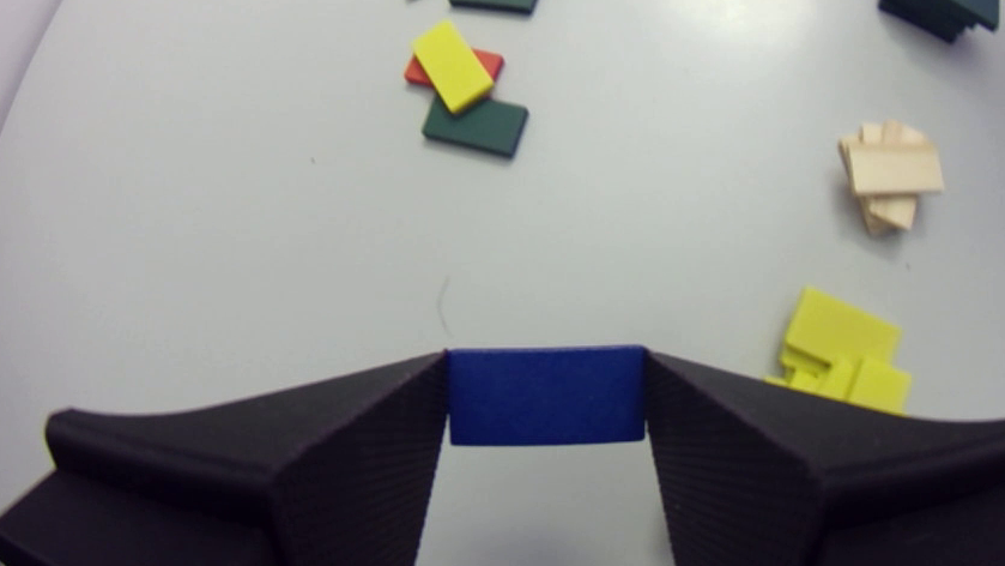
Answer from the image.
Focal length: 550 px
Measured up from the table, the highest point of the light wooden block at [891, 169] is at two centimetres.
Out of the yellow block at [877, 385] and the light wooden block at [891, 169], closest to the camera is the yellow block.
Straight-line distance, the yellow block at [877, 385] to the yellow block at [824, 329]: three centimetres.
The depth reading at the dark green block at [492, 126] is twenty-two centimetres.
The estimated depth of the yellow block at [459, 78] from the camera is twenty-two centimetres.
